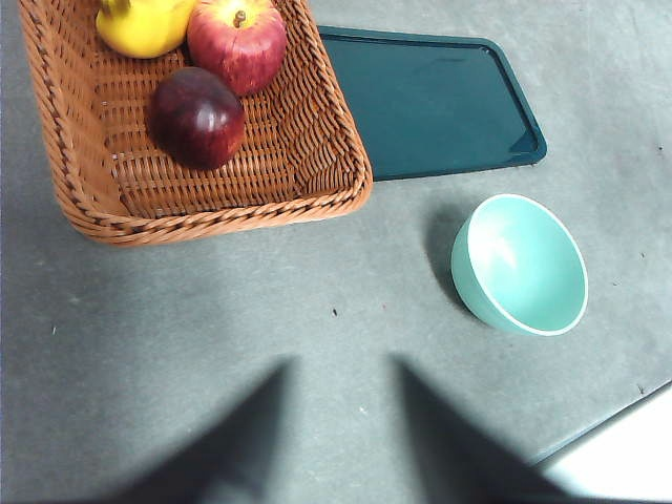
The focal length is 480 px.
Q1. Suppose the picture is rotated 180 degrees. Which side of the gripper would the dark maroon plum @ column 196, row 117 then be on, left or right?
A1. Right.

Q2. After turning the picture upside down, would the yellow fruit @ column 142, row 25 end up nearer the top edge than the dark maroon plum @ column 196, row 117?
A2. No.

Q3. If rows were numbered upward starting from the bottom edge, which of the yellow fruit @ column 142, row 25 or the dark maroon plum @ column 196, row 117 would be in a lower-numbered row?
A3. The dark maroon plum.

Q4. Suppose a robot drags the yellow fruit @ column 142, row 25 a little to the left. Relative to the image, is that toward the centre or away from the centre?
A4. Away from the centre.

Q5. To get rid of the yellow fruit @ column 142, row 25 with a single half-width crop, which side should I cut away, left or right?
A5. Left.

Q6. Which side edge of the image is the dark maroon plum @ column 196, row 117 close to, right or left?
A6. Left.

